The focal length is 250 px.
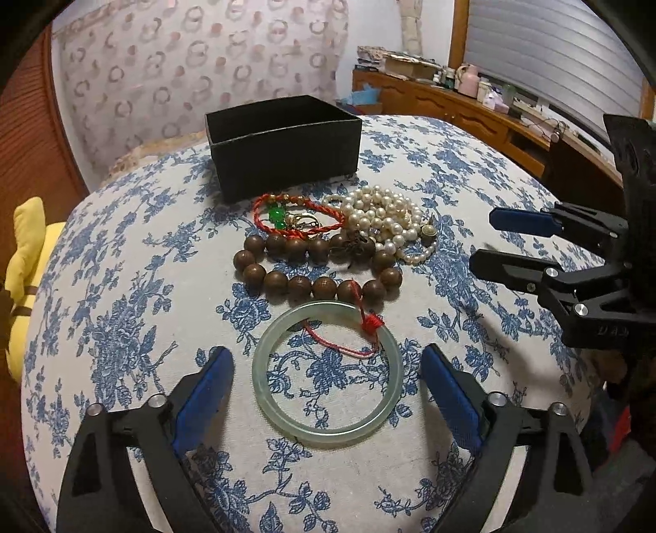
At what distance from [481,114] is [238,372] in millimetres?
1524

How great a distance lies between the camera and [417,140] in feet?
0.999

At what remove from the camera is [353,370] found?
116 millimetres

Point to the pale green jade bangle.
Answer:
(328,441)

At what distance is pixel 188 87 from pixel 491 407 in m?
2.185

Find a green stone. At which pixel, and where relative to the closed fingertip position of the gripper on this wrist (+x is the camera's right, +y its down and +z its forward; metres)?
(279, 215), offset (-0.035, -0.082, 0.050)

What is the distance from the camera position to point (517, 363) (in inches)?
4.50

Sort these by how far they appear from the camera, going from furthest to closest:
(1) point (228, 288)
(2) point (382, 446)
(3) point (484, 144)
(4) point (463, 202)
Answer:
(3) point (484, 144) > (4) point (463, 202) > (1) point (228, 288) > (2) point (382, 446)

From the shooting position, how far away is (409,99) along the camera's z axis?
133.9 cm

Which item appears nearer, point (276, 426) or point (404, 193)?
point (276, 426)

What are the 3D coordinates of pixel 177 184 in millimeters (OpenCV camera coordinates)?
(-162, -102, 223)

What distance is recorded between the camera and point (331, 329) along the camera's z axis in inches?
5.13

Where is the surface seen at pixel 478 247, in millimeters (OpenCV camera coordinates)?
(119, -25, 173)

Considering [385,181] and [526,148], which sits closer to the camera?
[385,181]

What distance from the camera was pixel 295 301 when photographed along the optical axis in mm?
140

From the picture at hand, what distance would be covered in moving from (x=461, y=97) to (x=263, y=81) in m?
1.458

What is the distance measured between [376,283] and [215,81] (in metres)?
2.100

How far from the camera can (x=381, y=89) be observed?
1.523m

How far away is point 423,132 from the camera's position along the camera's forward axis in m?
0.333
